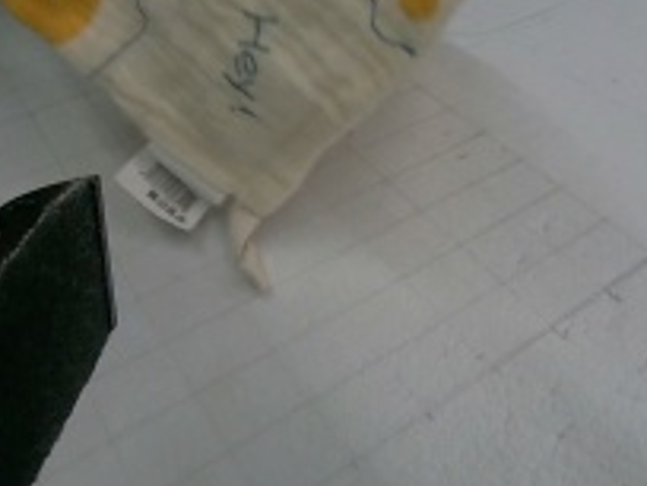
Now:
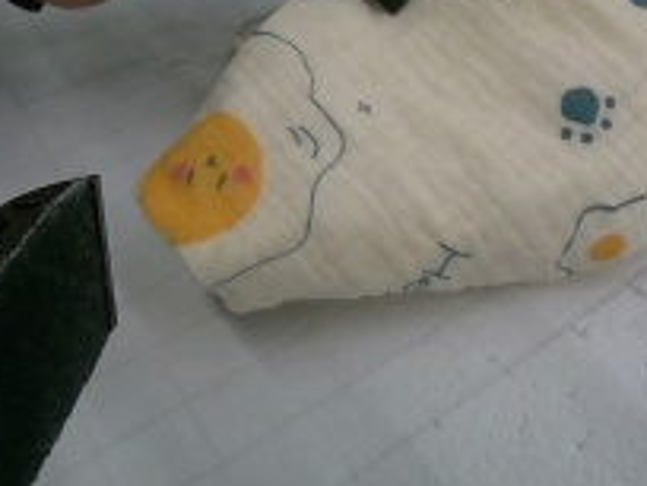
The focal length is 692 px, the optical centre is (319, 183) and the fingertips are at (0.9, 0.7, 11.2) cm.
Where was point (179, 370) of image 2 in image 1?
[187, 364]
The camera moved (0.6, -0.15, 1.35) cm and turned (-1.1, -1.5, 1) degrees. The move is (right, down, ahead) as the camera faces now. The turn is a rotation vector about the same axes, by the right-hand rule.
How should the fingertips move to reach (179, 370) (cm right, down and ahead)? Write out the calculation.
In image 1: (187, 364)
Lens distortion: small
Without the rotation = (187, 364) rotated by (1.1, 1.5, -1) degrees = (209, 351)
Shift in x = 209 - 179 = 30 px
Pixels from centre = 209 - 319 = -110 px
Depth = (focal length * move right - pixels from centre * move ahead) / shift = (692 * 0.6 - (-110) * 1.35) / 30 = (415.2 - (-148.5)) / 30 = 563.7 / 30 = 18.8 cm
Right of the camera = (x - centre x) * depth / focal length = (179 - 319) * 18.8 / 692 = -3.8 cm
Down from the camera = (y - centre y) * depth / focal length = (370 - 183) * 18.8 / 692 = 5.1 cm
Offset = (right, down, depth) - fingertips = (-3.8, 5.1, 18.8) - (0.9, 0.7, 11.2) = (-4.7, 4.4, 7.6) cm
Between the fingers? no
